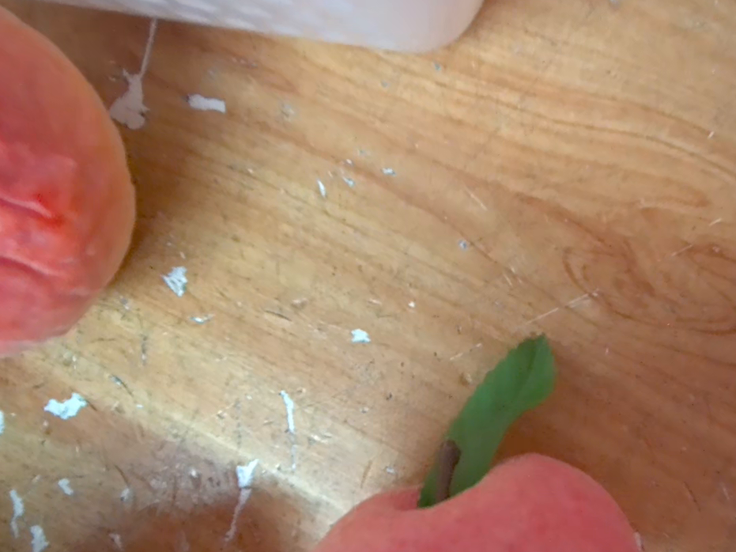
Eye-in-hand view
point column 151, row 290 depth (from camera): 15.7 cm
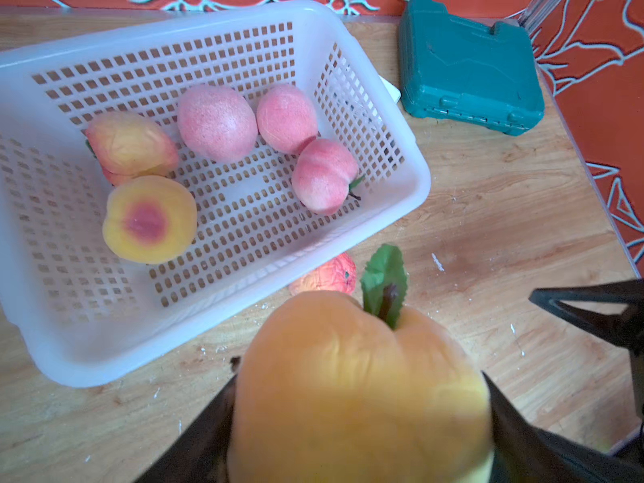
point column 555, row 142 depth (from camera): 46.7 cm
